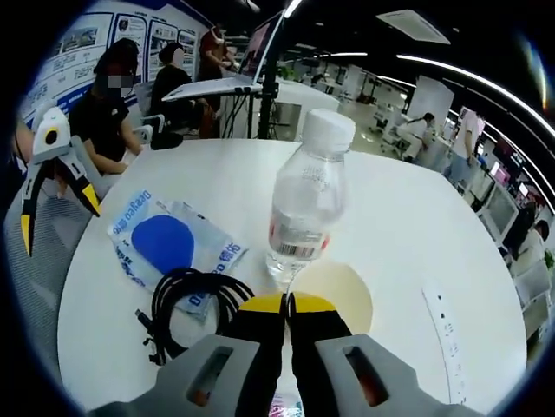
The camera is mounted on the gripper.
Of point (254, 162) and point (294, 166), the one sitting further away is point (254, 162).
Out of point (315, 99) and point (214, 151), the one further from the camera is point (315, 99).
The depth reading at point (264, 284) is 196 millimetres.
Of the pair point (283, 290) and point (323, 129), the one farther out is point (283, 290).
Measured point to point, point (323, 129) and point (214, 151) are 370 millimetres apart.
